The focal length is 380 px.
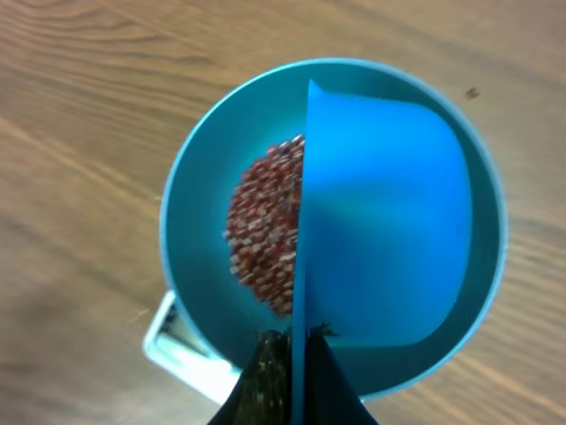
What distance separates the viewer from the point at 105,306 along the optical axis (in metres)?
0.305

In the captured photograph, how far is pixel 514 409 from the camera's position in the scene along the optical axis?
0.253 m

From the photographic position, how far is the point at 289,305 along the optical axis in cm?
22.7

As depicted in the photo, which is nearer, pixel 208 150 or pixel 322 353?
pixel 322 353

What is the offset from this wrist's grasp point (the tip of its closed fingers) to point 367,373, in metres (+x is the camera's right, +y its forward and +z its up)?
(0.036, 0.089, -0.044)

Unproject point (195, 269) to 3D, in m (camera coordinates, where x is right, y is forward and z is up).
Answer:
(-0.048, 0.212, -0.031)

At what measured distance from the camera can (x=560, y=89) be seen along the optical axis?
0.273 meters

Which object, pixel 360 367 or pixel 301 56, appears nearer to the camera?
pixel 360 367

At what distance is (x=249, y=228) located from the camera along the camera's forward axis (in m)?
0.236

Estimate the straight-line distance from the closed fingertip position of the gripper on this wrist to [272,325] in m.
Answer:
0.136

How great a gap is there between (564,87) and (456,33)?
3.52 inches

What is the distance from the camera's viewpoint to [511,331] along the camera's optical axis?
25.9cm

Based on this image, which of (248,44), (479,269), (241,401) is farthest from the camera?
(248,44)

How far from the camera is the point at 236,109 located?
208 millimetres

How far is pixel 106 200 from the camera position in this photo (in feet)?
1.033

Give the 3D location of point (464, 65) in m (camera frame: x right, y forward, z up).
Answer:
(0.140, 0.286, 0.113)

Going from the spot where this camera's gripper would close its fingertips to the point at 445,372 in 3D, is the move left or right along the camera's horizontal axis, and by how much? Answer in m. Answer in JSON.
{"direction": "right", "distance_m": 0.109}

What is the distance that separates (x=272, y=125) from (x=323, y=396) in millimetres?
193

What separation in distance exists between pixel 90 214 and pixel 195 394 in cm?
16.4

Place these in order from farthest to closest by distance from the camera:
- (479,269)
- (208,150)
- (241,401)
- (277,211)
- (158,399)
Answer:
(158,399) > (277,211) > (208,150) > (479,269) > (241,401)

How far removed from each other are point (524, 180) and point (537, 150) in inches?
0.97

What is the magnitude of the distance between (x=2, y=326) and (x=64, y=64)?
22.2 cm

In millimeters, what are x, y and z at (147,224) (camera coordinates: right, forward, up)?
(-106, 307, -10)

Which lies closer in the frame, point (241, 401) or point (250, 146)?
point (241, 401)

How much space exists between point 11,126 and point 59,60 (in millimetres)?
70

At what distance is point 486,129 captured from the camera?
277 mm

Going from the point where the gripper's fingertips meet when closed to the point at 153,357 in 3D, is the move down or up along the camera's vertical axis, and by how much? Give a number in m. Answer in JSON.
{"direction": "down", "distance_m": 0.070}
